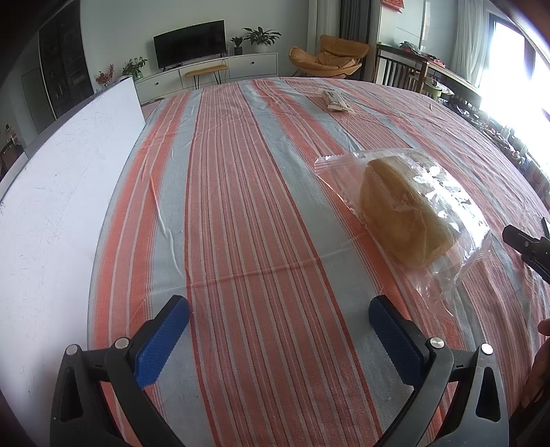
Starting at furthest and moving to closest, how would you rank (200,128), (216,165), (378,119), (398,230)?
(378,119) > (200,128) > (216,165) > (398,230)

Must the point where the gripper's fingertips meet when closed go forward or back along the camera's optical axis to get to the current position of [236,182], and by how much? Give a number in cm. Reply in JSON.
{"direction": "forward", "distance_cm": 4.5}

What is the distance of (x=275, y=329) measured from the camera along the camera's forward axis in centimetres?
10.6

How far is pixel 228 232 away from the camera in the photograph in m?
0.144

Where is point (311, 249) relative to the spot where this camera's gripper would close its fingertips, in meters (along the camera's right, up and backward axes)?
(0.022, 0.026, -0.005)

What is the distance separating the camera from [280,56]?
6.293ft

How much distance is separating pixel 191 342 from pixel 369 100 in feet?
1.565

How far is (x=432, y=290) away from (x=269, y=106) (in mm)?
319

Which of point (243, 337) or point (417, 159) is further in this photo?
point (417, 159)

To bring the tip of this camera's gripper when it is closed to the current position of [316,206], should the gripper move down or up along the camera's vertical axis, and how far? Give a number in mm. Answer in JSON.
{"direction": "up", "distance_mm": 57}

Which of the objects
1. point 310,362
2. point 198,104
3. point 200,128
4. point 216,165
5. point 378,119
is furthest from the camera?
point 198,104

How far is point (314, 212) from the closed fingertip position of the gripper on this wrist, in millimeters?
63

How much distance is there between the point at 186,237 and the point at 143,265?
3.9 centimetres

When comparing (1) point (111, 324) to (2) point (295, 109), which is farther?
(2) point (295, 109)

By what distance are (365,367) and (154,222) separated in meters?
0.177

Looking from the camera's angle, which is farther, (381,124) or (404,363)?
(381,124)

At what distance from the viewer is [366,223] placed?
0.469ft

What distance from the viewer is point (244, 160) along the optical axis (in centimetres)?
19.5

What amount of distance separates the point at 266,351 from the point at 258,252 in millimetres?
61

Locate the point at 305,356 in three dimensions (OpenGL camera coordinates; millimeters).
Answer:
(14, -62, -97)

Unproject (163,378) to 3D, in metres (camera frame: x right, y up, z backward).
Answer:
(-0.063, -0.079, -0.085)

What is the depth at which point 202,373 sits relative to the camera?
8.9 centimetres

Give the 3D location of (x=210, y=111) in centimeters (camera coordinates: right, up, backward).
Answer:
(-10.7, 19.8, -28.5)

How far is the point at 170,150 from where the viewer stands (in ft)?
0.710

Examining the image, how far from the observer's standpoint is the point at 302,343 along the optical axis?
101 millimetres

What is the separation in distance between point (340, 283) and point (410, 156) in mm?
104

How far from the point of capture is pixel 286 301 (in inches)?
4.53
